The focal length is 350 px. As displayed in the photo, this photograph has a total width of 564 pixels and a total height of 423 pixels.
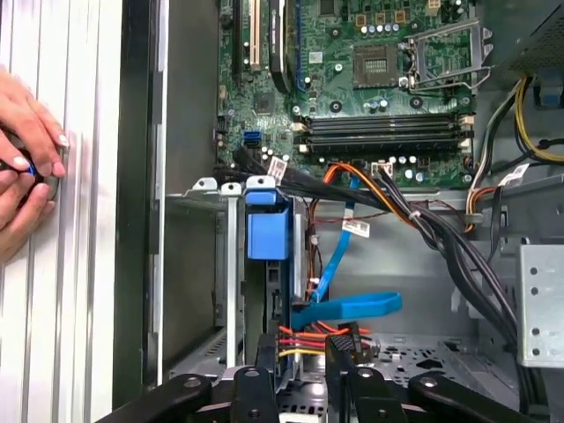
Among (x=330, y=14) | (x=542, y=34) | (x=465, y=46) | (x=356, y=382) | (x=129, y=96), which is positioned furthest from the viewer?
(x=330, y=14)

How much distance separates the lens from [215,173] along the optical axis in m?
0.33

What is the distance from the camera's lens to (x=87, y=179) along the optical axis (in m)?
0.41

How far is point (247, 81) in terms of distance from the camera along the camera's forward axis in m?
0.36

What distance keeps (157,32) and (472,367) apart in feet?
1.08

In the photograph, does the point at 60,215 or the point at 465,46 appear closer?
the point at 465,46

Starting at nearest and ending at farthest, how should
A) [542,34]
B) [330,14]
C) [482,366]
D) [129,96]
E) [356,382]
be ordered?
[356,382], [129,96], [542,34], [482,366], [330,14]

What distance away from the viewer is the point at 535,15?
0.24 metres

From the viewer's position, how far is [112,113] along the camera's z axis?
16.03 inches

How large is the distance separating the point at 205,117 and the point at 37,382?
0.37 metres

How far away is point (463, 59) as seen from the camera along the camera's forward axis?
326 mm

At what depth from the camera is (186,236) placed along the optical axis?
293mm

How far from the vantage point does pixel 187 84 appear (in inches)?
10.84

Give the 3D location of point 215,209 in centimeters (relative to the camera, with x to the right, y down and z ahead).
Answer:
(-6.2, -0.7, 33.4)

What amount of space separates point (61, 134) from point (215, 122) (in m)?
0.20

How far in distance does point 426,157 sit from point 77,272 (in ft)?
1.31

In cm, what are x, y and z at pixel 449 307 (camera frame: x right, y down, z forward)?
(16.5, 8.9, 33.7)

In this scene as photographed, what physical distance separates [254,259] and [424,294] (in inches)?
8.39

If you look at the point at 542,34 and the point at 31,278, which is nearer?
the point at 542,34

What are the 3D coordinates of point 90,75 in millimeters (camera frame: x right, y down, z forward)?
(-228, -169, 414)

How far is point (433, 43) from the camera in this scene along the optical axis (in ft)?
1.09

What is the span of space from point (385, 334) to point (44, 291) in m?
0.39

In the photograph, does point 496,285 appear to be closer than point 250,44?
Yes
